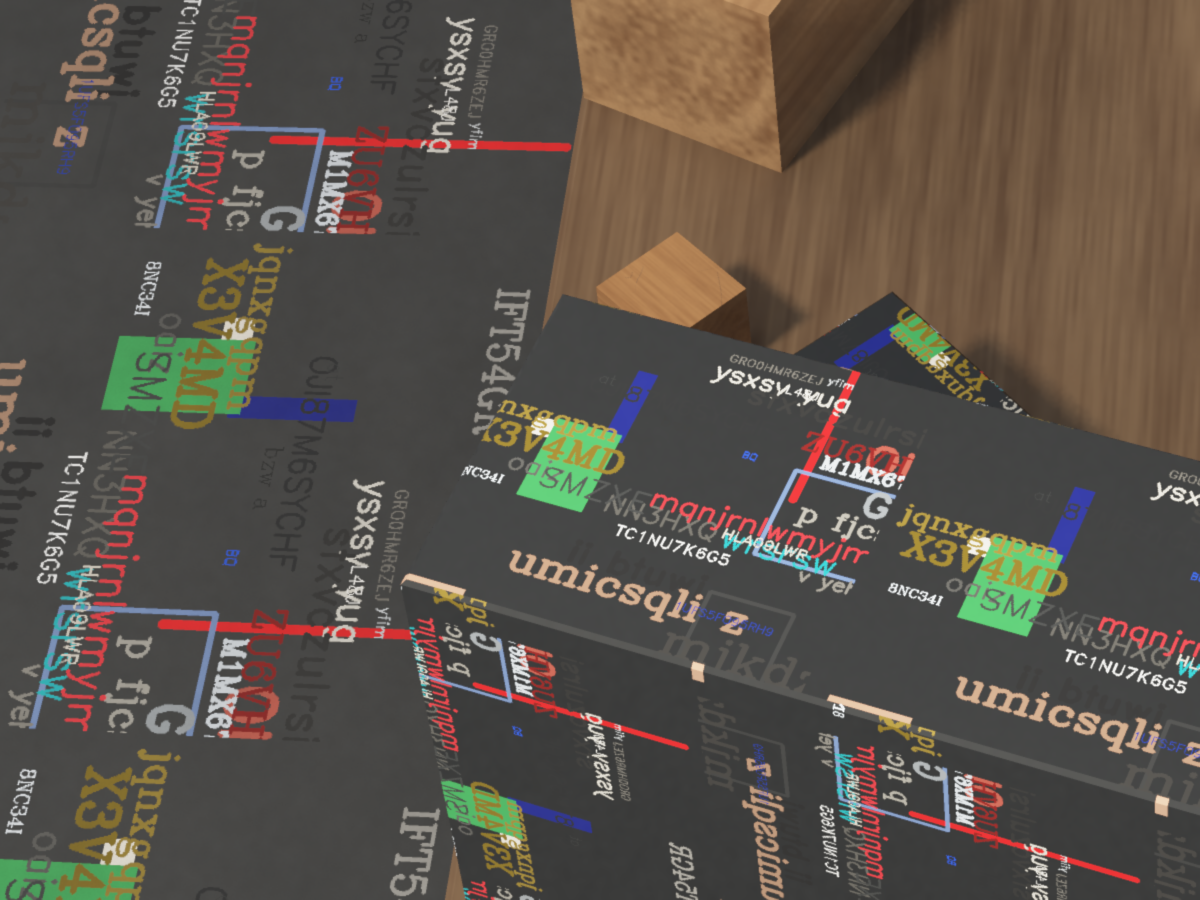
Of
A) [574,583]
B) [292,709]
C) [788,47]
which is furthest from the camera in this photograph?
[292,709]

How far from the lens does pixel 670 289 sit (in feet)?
3.232

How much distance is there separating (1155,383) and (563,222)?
148 mm

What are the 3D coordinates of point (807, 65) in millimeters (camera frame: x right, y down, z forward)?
(49, -91, 1028)

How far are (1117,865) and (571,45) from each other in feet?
5.238

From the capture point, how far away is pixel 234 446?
2.087 m

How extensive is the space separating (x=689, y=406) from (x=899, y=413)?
0.112 ft

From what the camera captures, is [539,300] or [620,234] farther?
[539,300]

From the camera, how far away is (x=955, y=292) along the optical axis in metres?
1.009

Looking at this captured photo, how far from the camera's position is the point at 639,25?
3.368ft

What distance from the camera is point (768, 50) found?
3.302ft

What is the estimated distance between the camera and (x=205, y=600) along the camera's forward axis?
79.88 inches

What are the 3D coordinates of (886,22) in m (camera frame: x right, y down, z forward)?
(0.070, -0.104, 1.060)

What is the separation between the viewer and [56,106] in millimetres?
2244

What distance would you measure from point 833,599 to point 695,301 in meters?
0.308

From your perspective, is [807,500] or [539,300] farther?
[539,300]

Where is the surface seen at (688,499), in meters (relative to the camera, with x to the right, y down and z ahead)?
(0.014, 0.008, 0.695)

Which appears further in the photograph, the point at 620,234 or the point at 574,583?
the point at 620,234

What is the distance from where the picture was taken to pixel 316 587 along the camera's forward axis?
2028 mm

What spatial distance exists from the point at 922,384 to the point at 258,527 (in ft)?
3.726

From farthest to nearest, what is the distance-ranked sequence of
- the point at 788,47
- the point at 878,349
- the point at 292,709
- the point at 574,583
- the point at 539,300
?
the point at 539,300
the point at 292,709
the point at 788,47
the point at 878,349
the point at 574,583

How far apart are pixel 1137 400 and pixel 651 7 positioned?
14.7 centimetres

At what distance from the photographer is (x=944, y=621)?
26.56 inches
